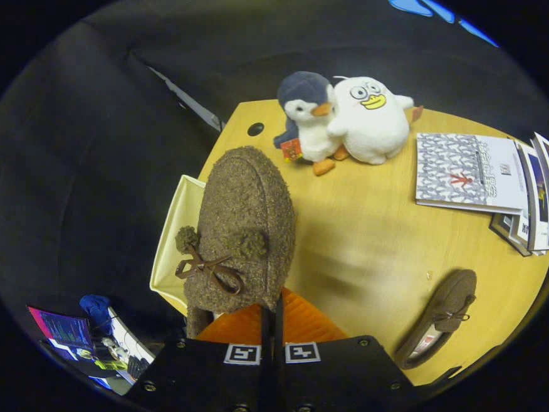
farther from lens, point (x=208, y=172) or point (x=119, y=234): Point (x=119, y=234).
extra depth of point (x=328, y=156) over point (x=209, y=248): 31.7 centimetres.
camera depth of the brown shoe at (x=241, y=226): 12.4 centimetres.
